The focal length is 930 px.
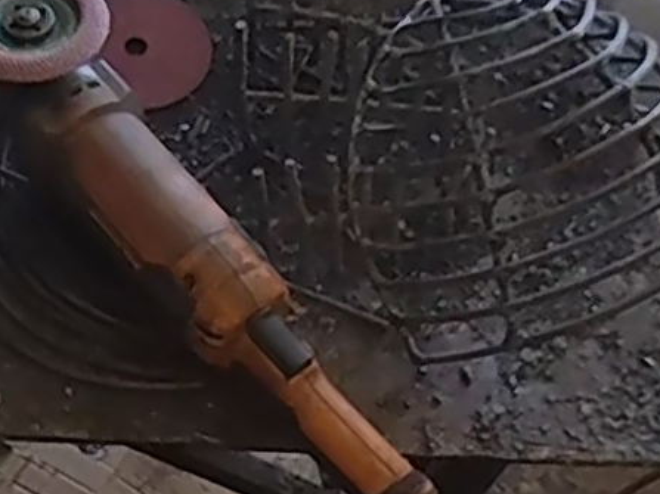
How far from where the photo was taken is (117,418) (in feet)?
1.635

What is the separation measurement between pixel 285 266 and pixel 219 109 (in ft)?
0.420

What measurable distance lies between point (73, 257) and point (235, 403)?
134mm

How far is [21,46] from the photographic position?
504 millimetres

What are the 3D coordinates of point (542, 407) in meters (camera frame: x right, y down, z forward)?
(0.116, 0.089, 0.527)

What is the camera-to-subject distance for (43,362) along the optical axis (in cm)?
50.7

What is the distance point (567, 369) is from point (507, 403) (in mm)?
44

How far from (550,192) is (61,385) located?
0.327 metres

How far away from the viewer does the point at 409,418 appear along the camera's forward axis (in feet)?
1.683

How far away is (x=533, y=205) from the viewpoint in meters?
0.607

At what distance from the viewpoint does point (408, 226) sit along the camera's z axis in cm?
57.6

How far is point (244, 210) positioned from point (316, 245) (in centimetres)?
5.6

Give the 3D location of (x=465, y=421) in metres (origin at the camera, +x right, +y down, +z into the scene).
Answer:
(0.073, 0.096, 0.517)

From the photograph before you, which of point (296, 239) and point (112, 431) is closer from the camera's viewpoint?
point (112, 431)

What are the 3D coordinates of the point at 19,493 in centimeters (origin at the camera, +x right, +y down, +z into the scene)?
(-35.1, 28.0, 100.4)

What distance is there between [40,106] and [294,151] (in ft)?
0.564

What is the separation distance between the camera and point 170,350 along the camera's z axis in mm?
518

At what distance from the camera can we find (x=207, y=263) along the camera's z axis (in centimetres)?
47.7

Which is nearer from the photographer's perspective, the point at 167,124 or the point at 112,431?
the point at 112,431

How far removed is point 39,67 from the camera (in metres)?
0.497
